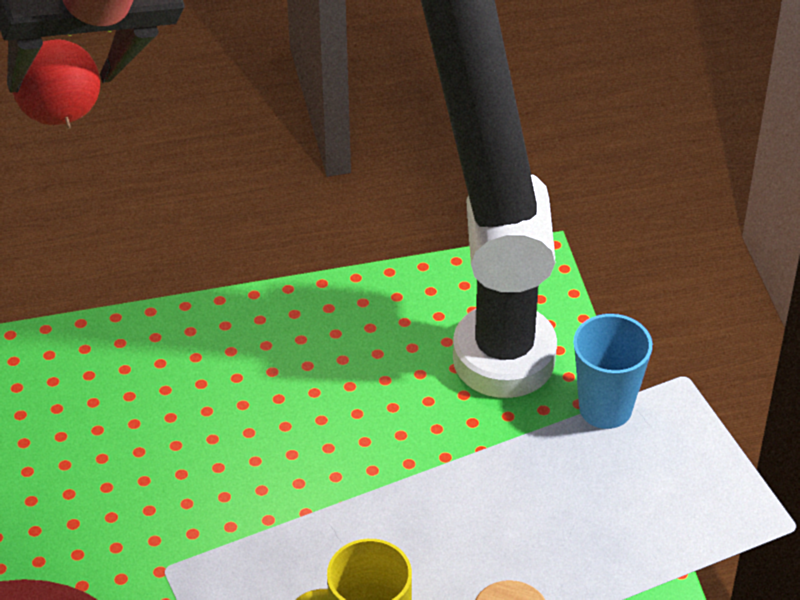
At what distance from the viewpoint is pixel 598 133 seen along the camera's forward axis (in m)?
3.49

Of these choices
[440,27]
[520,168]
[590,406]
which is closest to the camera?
[440,27]

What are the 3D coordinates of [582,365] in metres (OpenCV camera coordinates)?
(0.171, 0.061, 1.916)

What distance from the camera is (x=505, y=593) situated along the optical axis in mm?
1718

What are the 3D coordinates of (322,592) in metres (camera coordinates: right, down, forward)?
(-0.066, 0.249, 1.746)

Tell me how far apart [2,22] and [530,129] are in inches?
76.79

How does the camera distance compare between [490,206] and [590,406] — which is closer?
[490,206]

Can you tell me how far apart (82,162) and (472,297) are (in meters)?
1.50

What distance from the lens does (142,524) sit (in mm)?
1905

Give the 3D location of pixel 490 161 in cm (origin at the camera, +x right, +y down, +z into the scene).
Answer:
(7.9, -12.1, 179.5)

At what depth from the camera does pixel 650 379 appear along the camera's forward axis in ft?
10.23

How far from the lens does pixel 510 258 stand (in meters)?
1.87

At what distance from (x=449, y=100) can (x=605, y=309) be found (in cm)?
149.6

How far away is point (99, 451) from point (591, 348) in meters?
0.48

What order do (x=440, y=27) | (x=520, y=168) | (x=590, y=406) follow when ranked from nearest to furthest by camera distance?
1. (x=440, y=27)
2. (x=520, y=168)
3. (x=590, y=406)

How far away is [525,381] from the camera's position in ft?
6.52

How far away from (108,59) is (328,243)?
5.164 ft

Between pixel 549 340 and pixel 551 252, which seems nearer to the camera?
pixel 551 252

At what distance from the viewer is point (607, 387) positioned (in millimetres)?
1920

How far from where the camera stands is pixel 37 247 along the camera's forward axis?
130.44 inches

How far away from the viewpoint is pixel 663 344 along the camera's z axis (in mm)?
3165

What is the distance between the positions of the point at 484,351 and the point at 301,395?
184 mm
